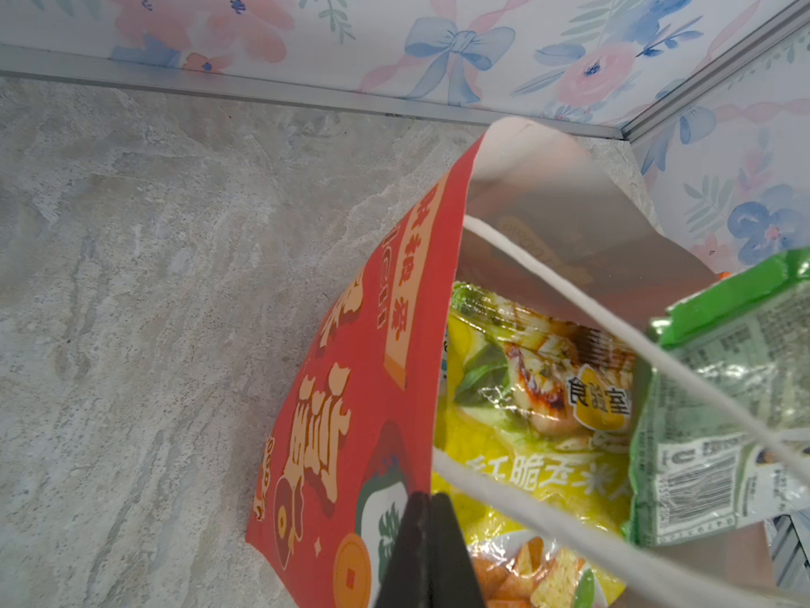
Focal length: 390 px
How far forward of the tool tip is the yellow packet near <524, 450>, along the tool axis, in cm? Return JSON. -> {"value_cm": 4.6}
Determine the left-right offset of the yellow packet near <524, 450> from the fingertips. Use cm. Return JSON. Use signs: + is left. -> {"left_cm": -3.6}
